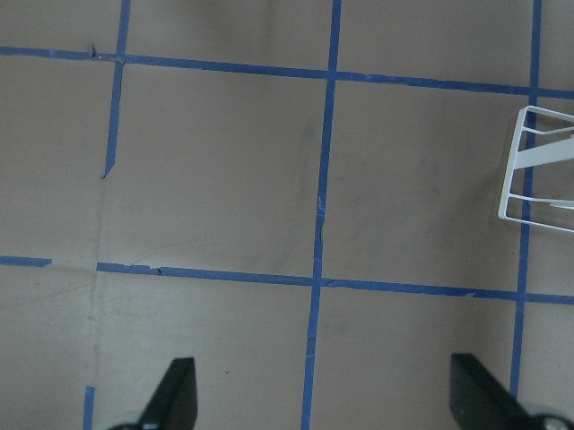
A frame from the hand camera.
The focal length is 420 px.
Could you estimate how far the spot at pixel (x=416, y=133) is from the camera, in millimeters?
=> 481mm
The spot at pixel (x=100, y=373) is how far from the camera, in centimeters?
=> 47cm
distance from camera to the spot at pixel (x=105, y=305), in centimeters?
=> 47cm
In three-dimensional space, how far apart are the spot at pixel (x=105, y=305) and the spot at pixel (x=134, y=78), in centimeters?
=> 26cm
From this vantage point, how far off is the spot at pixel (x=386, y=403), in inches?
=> 19in
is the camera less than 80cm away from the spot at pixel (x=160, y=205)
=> yes
